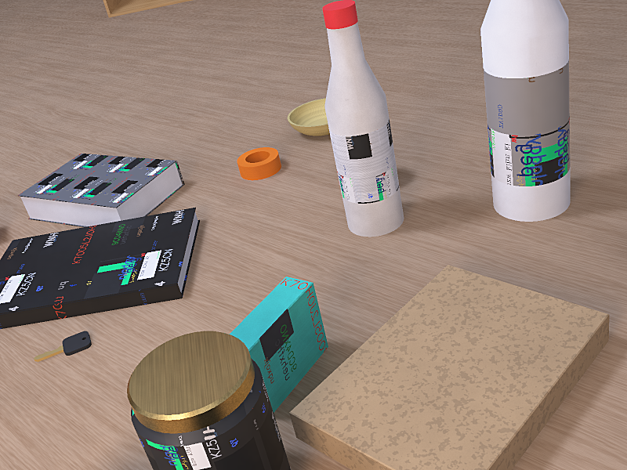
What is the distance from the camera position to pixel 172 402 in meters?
0.428

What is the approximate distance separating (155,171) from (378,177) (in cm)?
32.5

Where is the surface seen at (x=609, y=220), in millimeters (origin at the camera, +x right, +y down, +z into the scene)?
(283, -14, 699)

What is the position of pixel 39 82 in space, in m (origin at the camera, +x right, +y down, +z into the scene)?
(-0.558, -0.310, 1.489)

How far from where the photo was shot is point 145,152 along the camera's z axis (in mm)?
1066

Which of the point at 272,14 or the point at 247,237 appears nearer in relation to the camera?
the point at 247,237

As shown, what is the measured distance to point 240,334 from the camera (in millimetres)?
546

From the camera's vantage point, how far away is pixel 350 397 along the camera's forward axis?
527 mm

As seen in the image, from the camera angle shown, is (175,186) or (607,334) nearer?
(607,334)

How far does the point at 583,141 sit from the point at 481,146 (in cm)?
11.5

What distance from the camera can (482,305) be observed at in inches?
23.03

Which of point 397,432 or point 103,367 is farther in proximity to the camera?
point 103,367

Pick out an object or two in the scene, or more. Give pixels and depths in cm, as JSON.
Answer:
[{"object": "key", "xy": [69, 346], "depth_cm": 68.7}, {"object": "box", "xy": [454, 378], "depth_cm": 52.3}]

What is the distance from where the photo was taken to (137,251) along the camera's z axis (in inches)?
30.96

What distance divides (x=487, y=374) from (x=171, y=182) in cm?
53.4

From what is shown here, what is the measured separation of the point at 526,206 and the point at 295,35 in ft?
2.728

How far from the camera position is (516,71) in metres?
0.645

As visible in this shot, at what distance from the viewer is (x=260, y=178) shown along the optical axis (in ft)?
3.007
